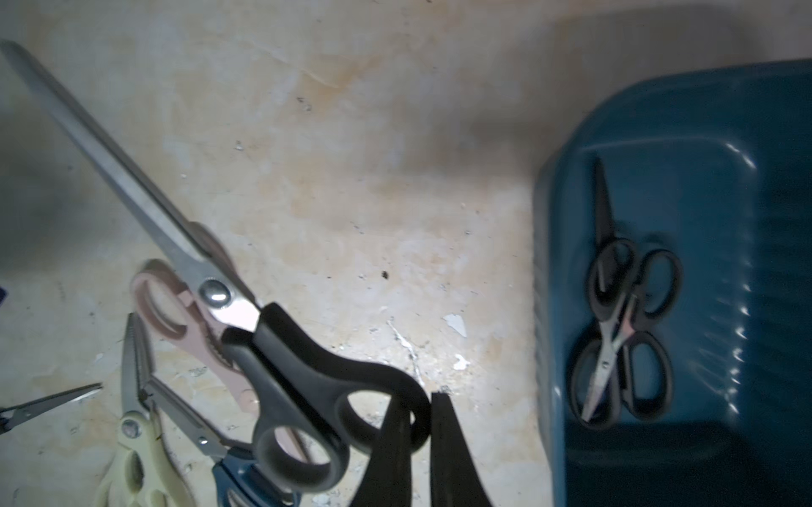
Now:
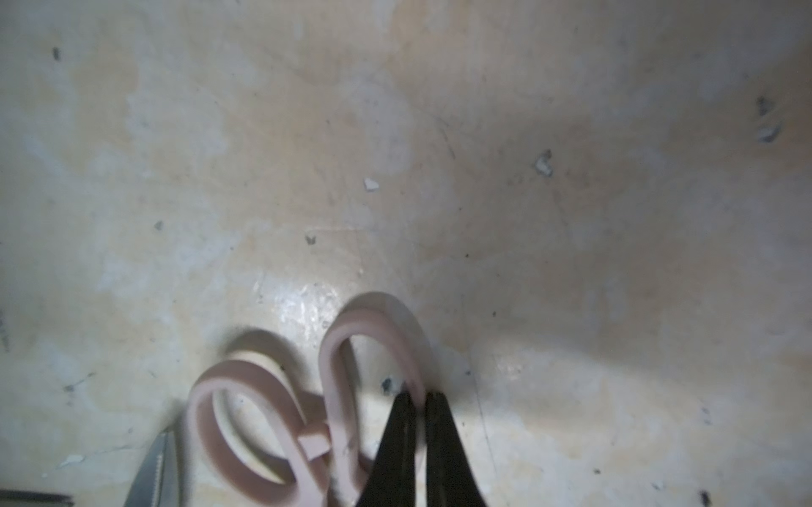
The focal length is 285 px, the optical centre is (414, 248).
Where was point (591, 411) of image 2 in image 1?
[309, 246]
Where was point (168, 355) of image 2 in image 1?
[128, 281]
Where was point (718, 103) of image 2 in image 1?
[285, 105]
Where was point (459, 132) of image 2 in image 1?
[205, 147]
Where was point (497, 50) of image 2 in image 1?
[206, 116]
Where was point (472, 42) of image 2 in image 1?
[197, 117]
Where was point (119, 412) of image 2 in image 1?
[114, 319]
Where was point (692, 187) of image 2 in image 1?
[294, 136]
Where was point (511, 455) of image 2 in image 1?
[286, 282]
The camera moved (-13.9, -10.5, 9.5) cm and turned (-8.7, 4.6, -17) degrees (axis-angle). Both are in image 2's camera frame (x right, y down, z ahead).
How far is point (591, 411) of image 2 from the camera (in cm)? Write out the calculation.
Same point in image 1: (309, 246)
Lens distortion: small, but non-square pixels can throw off triangulation
Depth ~ 9.3 cm
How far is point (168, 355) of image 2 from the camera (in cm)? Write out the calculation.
Same point in image 1: (128, 281)
Lens distortion: small
With the camera's turn undone = (128, 281) rotated by (8.7, -4.6, 17) degrees = (82, 141)
Disparity in y = 141 - 355 = -214 px
Pixels from centre = 141 - 248 = -107 px
Depth = (focal length * move down - pixels from centre * move ahead) / disparity = (285 * (-10.5) - (-107) * 9.5) / (-214) = (-2992.5 - (-1016.5)) / (-214) = -1976 / (-214) = 9.2 cm
